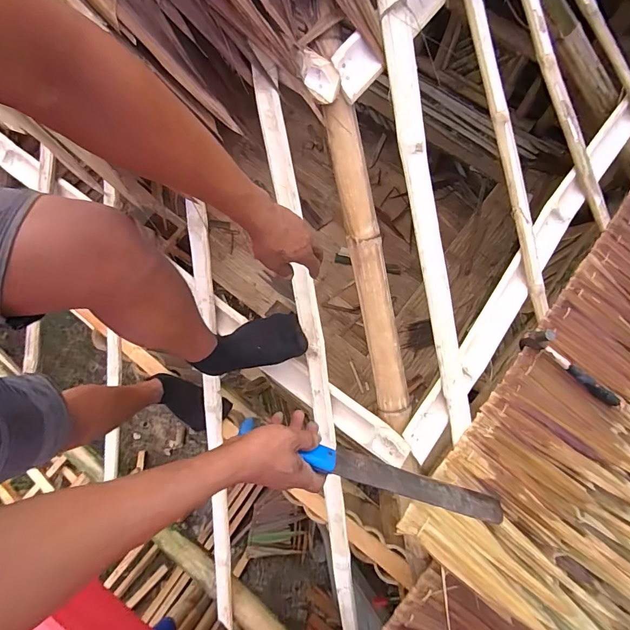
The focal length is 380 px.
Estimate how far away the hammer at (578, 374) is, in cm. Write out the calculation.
Edges: (521, 337), (621, 402)
Physical size across the line of sight ≈ 24.2 cm
Apparent size = √((621 - 521)² + (402 - 337)²) = 119 px
Depth = focal length · physical size / apparent size = 380 · 24.2 / 119 = 77.3 cm
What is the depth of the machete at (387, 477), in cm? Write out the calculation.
Edges: (239, 429), (503, 516)
Physical size across the line of sight ≈ 35.8 cm
Apparent size = √((503 - 239)² + (516 - 429)²) = 278 px
Depth = focal length · physical size / apparent size = 380 · 35.8 / 278 = 48.9 cm
